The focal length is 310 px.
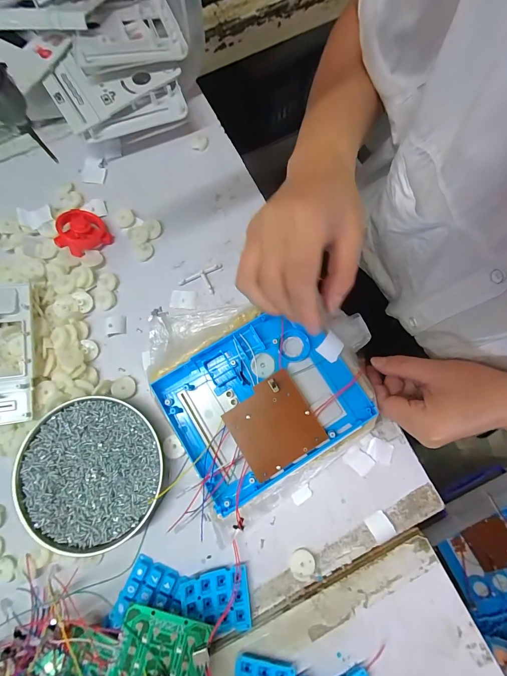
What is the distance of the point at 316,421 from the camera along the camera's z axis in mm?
278

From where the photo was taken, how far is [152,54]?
0.348 m

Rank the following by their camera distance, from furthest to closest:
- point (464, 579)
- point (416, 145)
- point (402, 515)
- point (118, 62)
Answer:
point (464, 579)
point (118, 62)
point (402, 515)
point (416, 145)

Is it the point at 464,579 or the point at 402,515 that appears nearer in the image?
the point at 402,515

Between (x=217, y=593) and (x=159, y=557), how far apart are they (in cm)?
6.4

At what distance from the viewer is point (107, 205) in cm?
36.7

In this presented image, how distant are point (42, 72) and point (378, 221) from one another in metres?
0.419

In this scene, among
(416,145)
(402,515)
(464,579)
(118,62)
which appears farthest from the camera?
(464,579)

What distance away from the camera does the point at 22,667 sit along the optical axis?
25.6cm

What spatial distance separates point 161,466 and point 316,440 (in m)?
0.153

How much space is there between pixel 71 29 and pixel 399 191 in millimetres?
406

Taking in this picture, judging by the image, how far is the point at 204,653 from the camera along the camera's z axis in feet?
0.791

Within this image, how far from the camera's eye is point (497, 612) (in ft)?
1.585

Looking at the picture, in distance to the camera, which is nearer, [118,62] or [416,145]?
[416,145]

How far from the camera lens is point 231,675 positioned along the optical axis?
0.864 feet

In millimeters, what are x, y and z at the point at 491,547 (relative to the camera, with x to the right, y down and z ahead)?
(416, 366, 533)

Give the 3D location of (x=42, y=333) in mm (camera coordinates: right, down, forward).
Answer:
(-224, -5, 324)

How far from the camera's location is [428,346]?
0.316 meters

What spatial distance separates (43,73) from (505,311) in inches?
20.96

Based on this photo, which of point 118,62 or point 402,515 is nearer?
point 402,515

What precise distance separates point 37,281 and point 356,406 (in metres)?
0.365

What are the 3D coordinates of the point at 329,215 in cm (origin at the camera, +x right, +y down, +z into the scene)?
(4.9, -8.0, 19.8)

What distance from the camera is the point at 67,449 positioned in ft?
0.972
